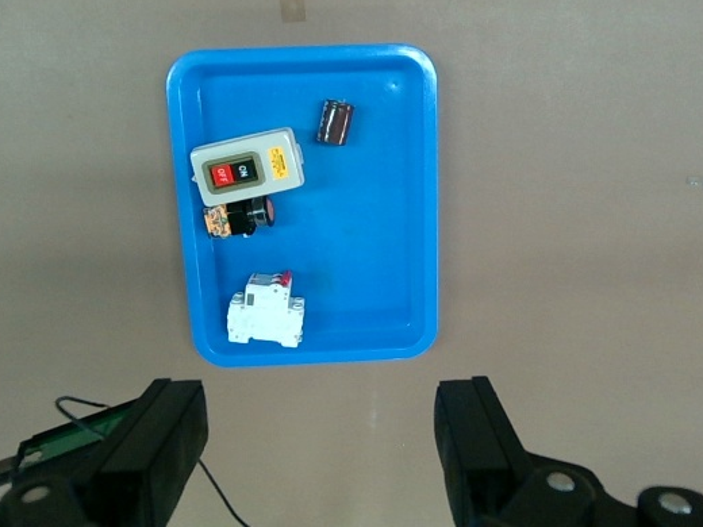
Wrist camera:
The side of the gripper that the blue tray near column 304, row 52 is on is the left.
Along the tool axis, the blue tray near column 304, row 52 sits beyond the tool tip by 35.4 centimetres.
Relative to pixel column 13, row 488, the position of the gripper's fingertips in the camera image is higher.
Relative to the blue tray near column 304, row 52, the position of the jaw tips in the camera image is lower.
